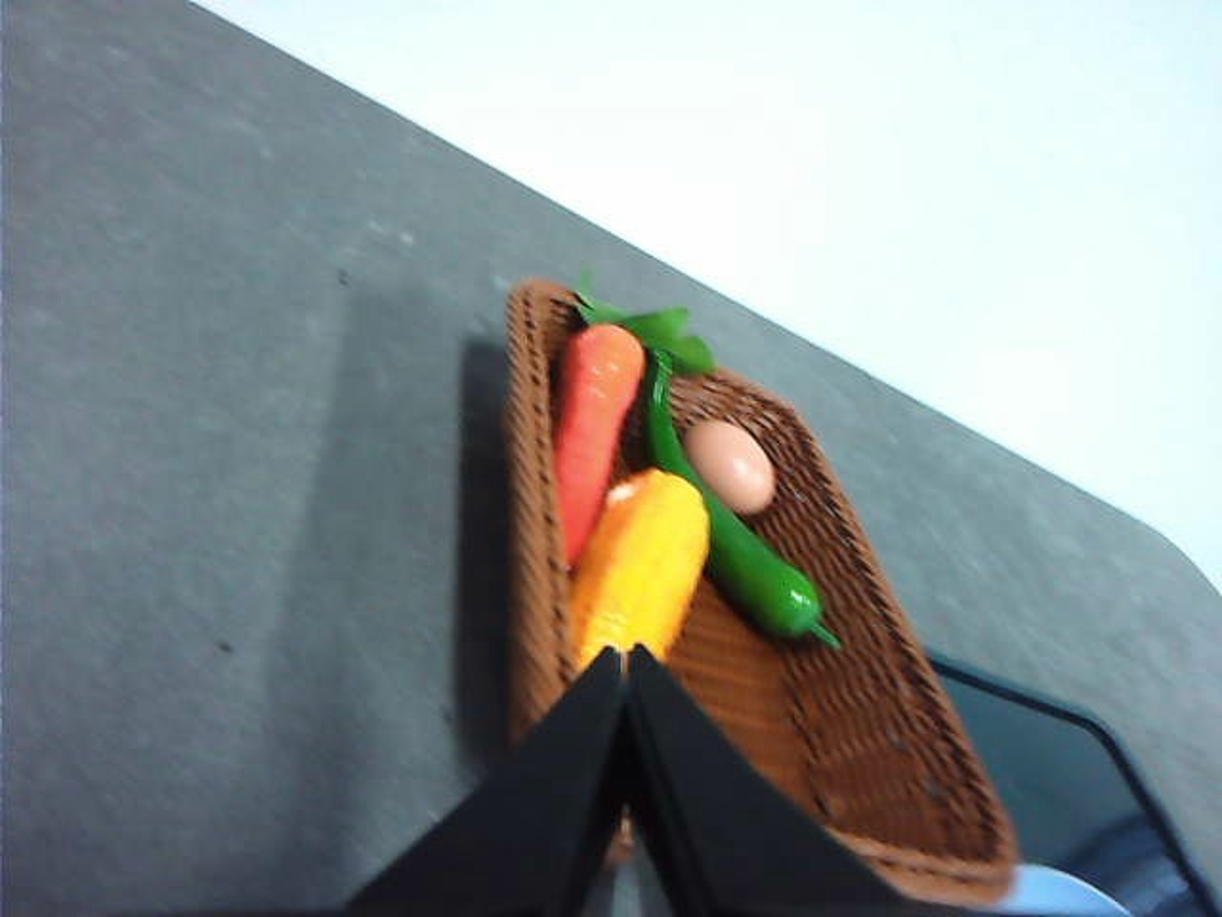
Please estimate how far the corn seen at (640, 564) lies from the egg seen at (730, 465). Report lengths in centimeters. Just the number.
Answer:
15.2
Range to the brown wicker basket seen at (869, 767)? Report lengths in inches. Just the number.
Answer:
13.9
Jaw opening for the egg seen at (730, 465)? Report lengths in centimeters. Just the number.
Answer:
5.7
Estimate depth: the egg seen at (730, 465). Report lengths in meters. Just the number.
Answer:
0.459
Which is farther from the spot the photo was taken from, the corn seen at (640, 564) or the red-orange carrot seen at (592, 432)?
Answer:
red-orange carrot
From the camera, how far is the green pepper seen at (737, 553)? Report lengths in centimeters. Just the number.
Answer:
40.9
